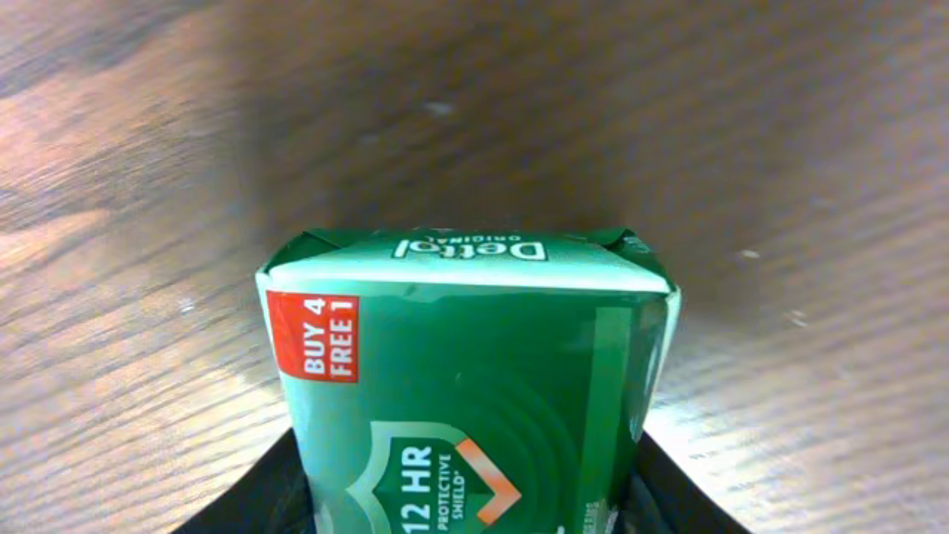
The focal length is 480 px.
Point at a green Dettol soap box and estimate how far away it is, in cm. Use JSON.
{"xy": [469, 341], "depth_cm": 6.0}
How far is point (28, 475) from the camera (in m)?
0.110
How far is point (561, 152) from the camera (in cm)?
7.8
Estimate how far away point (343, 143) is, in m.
0.079
